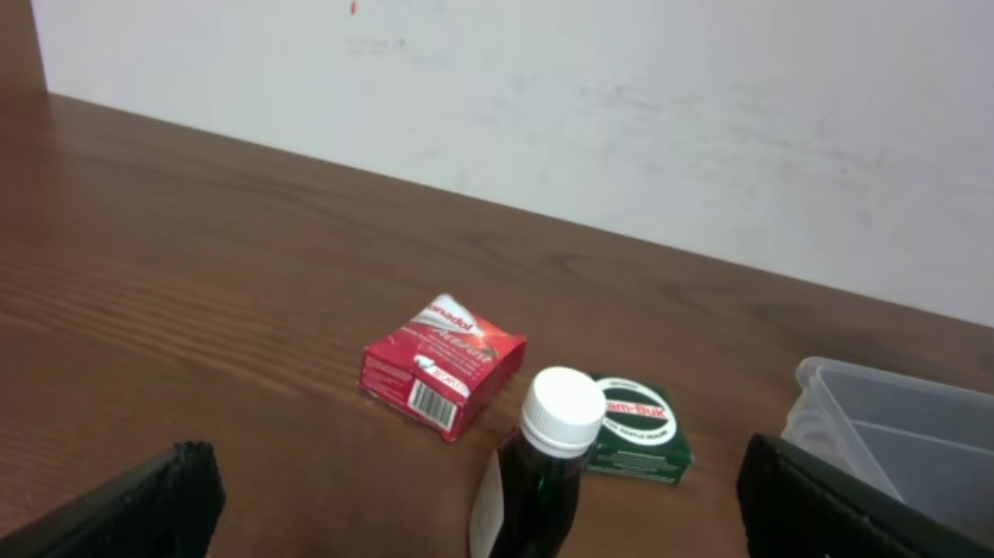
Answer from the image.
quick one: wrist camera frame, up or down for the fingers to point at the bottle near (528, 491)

down

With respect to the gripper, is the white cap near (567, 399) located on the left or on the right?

right

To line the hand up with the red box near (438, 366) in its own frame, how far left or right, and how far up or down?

left 17 mm, then down 117 mm

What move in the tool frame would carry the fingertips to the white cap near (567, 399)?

right 37 mm, then down 60 mm, then forward 92 mm

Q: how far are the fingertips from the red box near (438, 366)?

224 mm

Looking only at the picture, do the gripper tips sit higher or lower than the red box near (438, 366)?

lower

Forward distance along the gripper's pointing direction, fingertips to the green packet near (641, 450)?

167 mm

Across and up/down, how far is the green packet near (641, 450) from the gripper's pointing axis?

right 100 mm, then down 159 mm

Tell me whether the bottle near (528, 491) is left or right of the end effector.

right

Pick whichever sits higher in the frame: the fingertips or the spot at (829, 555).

the fingertips

